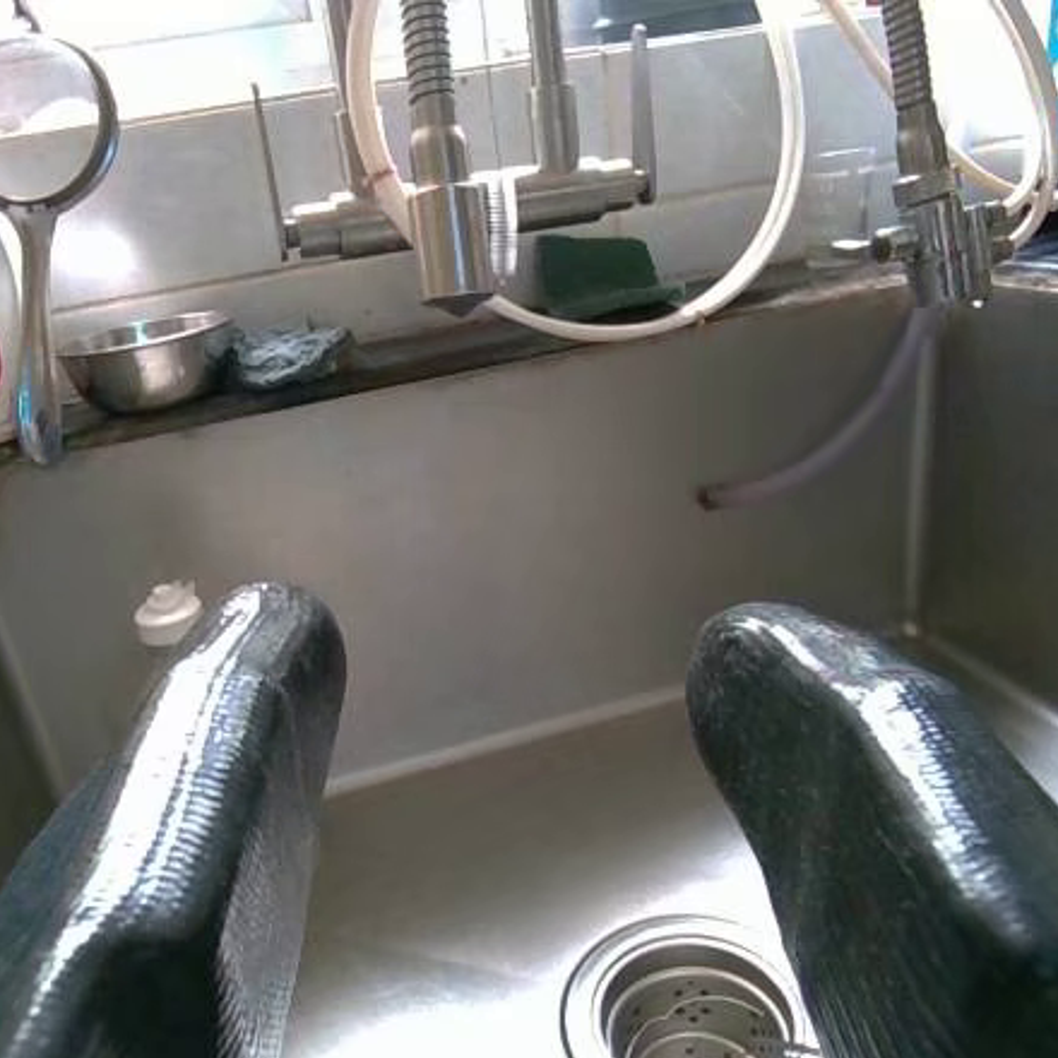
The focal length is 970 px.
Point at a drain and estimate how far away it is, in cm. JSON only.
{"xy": [686, 1032], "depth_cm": 41.7}
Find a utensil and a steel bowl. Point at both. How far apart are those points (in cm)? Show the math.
Utensil: pixel (39, 85), depth ≈ 45.1 cm
Steel bowl: pixel (143, 366), depth ≈ 45.7 cm
Difference in the image plane ≈ 13.8 cm
Depth difference = 45.7 - 45.1 = 0.6 cm
Straight-line distance = √(difference in the image plane² + depth difference²) = √(13.8² + 0.6²) = 13.8 cm
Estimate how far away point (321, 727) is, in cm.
9.0
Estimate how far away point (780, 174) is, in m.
0.53
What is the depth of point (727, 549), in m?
0.58
